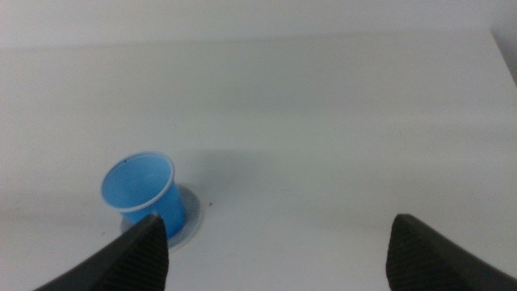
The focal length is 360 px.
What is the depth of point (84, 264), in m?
0.086
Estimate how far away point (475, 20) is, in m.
0.547
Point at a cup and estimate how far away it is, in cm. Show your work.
Pixel: (142, 187)
Edge pixels: (117, 164), (184, 219)
Apparent size = √((184 − 117)² + (219 − 164)²) = 87 px
Actual size ≈ 8.9 cm
Distance = focal length × actual size / apparent size = 360 × 8.9 / 87 = 36.8 cm
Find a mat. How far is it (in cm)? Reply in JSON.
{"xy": [192, 214], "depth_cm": 39.7}
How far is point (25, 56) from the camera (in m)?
0.723
